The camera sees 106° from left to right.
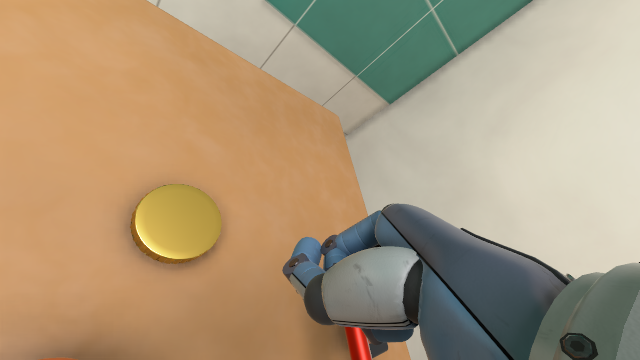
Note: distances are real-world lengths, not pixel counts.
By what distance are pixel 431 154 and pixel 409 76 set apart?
0.325 metres

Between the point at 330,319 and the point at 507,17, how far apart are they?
113.4 centimetres

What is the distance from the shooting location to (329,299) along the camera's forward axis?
86mm

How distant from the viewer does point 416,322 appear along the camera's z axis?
0.237ft

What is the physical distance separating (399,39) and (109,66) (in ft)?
2.684

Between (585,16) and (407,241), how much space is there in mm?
1051

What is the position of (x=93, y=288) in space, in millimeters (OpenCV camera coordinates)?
(-167, 80, 181)

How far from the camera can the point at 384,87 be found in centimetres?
99.4

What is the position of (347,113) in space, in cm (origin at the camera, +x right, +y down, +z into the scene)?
(12.3, -29.8, 109.6)

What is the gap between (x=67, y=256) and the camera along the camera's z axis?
0.586ft

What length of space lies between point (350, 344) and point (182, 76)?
1.243ft

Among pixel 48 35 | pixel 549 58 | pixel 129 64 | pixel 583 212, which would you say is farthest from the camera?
pixel 549 58

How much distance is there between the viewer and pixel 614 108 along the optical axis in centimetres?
61.1

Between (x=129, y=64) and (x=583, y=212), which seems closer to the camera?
(x=129, y=64)

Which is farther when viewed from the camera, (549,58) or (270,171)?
(549,58)

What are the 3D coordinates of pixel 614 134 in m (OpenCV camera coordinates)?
(0.725, -0.112, 0.602)

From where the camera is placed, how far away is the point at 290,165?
407 mm

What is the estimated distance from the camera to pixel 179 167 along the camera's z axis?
0.270m

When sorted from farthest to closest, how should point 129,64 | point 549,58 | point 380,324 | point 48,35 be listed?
point 549,58 > point 129,64 > point 48,35 > point 380,324

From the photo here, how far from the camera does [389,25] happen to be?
769 millimetres

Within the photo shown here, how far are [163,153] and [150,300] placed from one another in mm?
146

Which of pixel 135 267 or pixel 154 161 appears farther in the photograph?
pixel 154 161

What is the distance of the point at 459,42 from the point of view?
0.873 m
